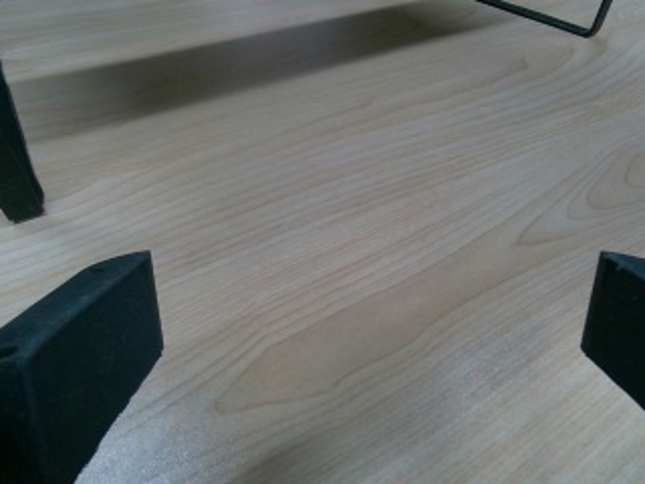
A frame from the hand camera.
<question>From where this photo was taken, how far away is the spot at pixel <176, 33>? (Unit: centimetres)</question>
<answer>26.2</answer>
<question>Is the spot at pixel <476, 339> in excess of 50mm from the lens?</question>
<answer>Yep</answer>
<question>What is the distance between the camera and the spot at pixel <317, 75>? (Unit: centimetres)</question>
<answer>23.0</answer>
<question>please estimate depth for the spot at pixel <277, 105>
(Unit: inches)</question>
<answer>8.1</answer>
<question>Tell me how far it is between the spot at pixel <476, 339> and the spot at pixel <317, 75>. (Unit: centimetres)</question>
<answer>16.5</answer>
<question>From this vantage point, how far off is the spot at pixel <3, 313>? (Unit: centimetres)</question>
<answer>12.1</answer>
